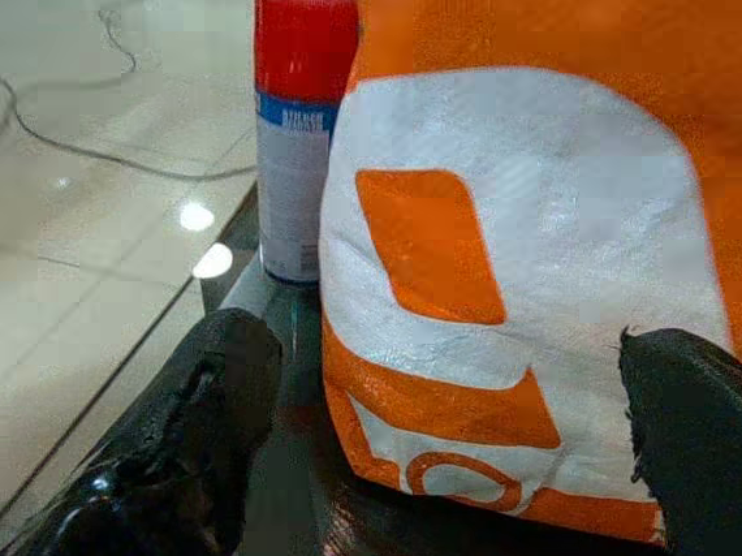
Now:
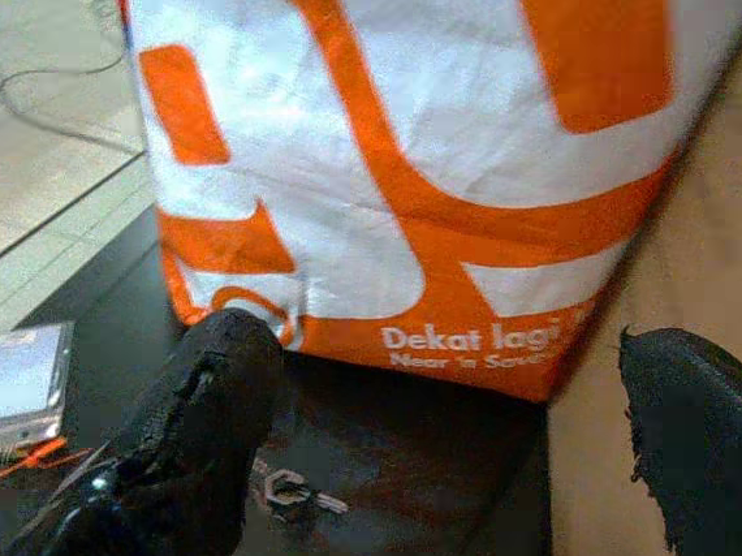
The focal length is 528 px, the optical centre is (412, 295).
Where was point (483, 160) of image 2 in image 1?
out of view
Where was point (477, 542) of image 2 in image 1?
out of view
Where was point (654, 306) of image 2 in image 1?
out of view
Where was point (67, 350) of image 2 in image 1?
hidden
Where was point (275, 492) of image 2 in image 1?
out of view
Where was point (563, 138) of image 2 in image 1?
out of view
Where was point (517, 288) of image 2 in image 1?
out of view
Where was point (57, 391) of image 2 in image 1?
out of view
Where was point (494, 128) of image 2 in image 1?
out of view
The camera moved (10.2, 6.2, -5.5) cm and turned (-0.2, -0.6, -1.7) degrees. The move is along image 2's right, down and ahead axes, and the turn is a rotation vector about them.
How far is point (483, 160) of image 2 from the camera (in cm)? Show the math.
Same point in image 1: out of view, so can't triangulate
Estimated depth ≈ 21.2 cm
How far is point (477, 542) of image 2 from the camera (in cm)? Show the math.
Same point in image 1: out of view, so can't triangulate
Estimated depth ≈ 26.1 cm
